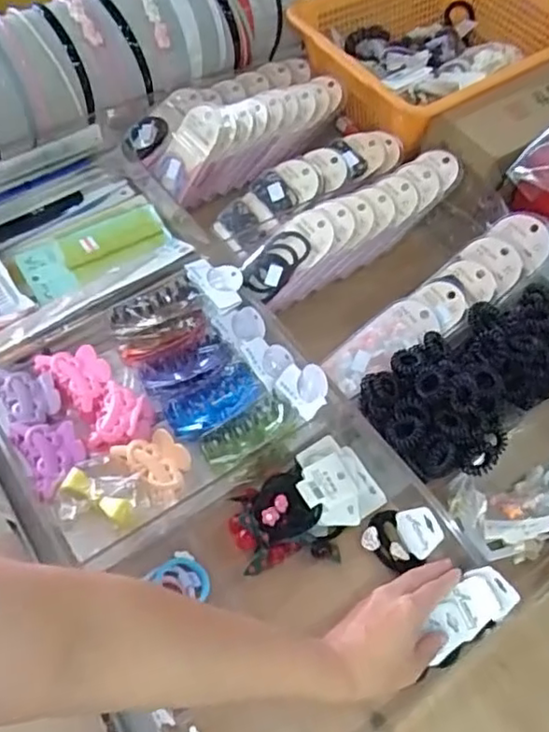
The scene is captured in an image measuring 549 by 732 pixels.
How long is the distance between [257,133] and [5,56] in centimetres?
31.2

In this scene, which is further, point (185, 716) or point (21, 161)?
point (21, 161)

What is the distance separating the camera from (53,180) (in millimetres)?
790

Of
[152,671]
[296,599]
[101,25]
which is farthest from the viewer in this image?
[101,25]

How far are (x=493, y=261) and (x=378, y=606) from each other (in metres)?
0.400

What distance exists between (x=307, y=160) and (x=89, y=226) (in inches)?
11.03

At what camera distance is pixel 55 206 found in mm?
781

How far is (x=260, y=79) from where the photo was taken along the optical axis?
0.864 metres

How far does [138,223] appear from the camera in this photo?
2.550 ft

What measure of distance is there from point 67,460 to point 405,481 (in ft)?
1.054

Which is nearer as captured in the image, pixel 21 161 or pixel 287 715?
pixel 287 715

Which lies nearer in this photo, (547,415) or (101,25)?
(547,415)

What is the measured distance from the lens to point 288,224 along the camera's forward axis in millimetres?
717

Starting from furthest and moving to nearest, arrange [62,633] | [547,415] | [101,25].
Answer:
1. [101,25]
2. [547,415]
3. [62,633]

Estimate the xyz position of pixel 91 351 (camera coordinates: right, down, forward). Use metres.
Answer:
(-0.188, -0.015, 0.647)

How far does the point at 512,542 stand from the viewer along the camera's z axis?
1.810ft

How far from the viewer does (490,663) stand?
1.736ft

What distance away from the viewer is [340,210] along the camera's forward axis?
28.19 inches

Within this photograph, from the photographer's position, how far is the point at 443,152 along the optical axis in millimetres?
761

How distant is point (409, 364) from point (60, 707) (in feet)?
1.280

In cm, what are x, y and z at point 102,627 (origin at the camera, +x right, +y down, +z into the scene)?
(-8.7, 13.2, 31.6)

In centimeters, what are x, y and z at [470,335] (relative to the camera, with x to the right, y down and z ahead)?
(20.5, -3.2, 64.7)

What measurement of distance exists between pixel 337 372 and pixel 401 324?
85mm
